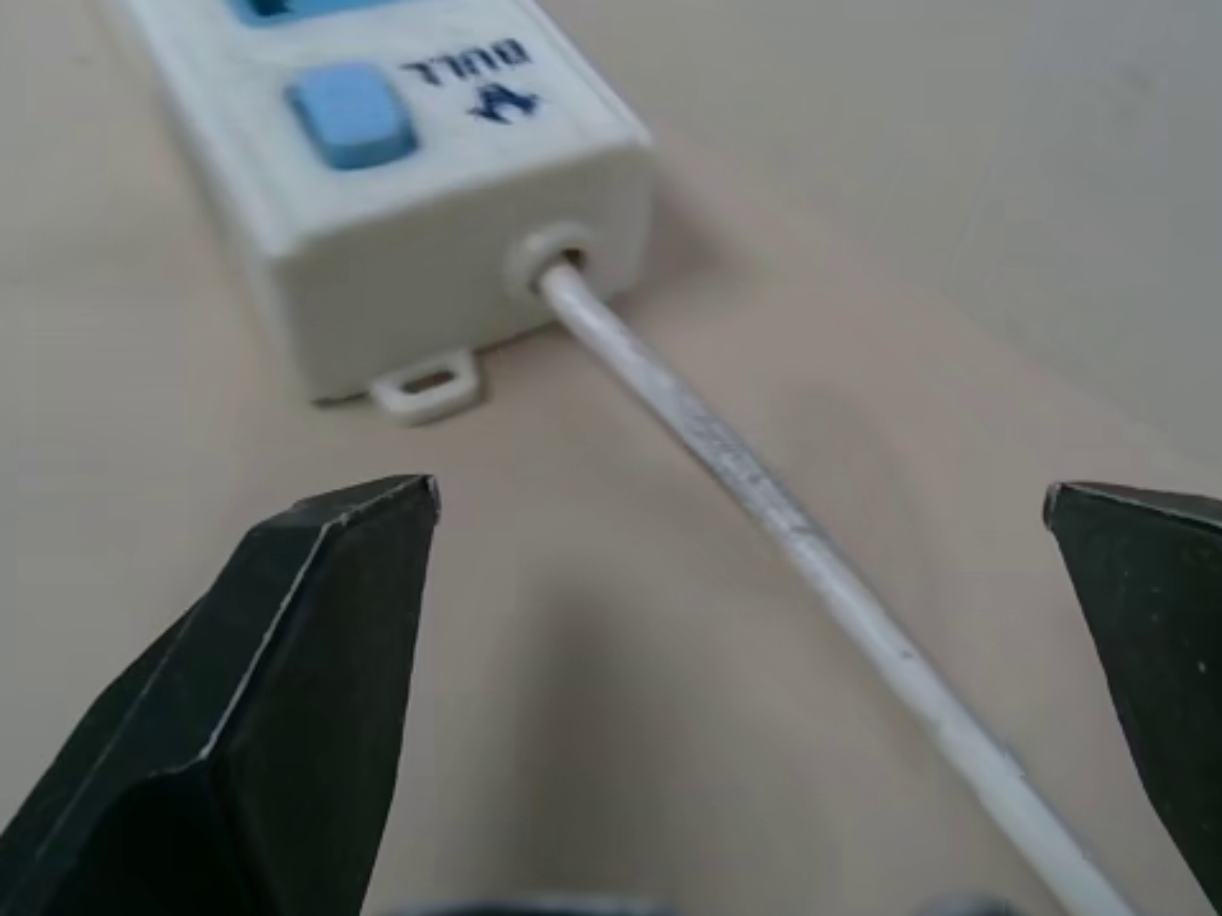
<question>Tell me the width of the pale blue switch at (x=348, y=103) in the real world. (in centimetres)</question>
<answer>1.4 cm.</answer>
